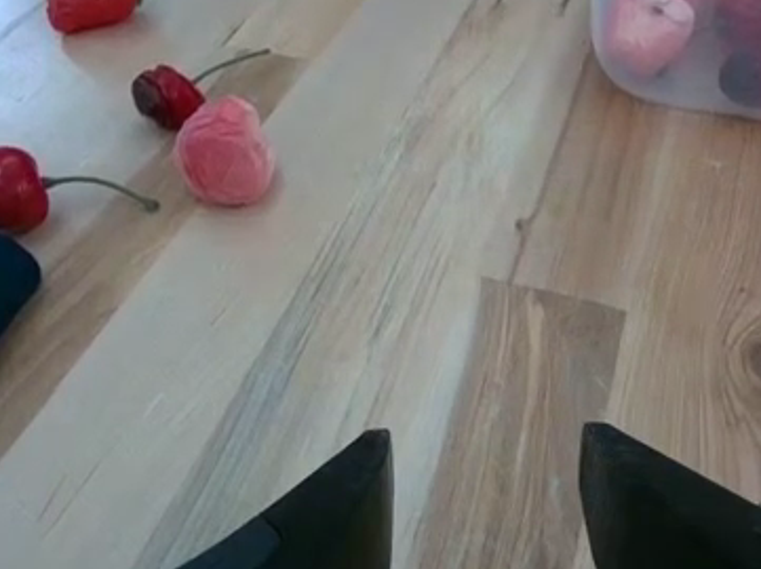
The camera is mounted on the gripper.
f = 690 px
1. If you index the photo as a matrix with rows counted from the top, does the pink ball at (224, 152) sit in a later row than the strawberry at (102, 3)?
Yes.
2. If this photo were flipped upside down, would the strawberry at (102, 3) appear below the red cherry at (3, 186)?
Yes.
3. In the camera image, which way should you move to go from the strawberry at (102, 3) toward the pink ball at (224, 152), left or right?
Right.
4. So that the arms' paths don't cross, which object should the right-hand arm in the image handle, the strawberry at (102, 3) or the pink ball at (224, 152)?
The pink ball.
